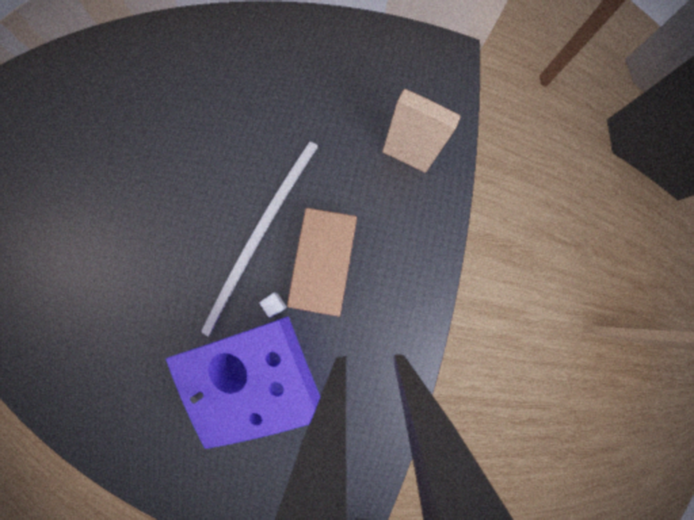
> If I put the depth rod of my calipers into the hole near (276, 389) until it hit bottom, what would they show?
0.4 inches.
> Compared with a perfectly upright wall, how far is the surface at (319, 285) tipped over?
90°.
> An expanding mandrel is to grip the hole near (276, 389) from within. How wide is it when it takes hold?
0.7 inches.
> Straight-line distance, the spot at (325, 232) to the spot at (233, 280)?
5.3 inches.
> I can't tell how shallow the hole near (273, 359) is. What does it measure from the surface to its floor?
0.8 inches.
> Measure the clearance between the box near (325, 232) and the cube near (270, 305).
0.2 inches.
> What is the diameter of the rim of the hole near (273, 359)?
0.7 inches.
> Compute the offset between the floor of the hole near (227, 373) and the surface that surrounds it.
2.3 inches.
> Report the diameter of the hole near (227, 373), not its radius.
1.9 inches.
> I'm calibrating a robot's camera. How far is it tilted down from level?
83°.
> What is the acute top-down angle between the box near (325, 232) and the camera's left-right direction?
80°.
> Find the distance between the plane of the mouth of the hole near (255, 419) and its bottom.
0.7 inches.
